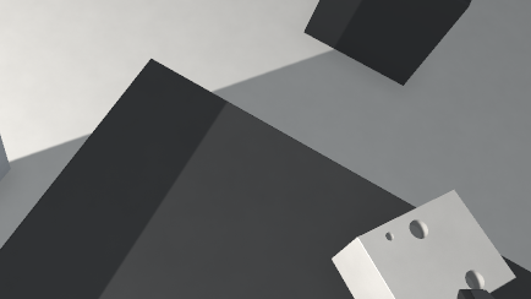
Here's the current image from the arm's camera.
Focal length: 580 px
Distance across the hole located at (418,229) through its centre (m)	0.016
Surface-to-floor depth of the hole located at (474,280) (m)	0.015
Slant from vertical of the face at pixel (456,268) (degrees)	90
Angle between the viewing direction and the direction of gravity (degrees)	31
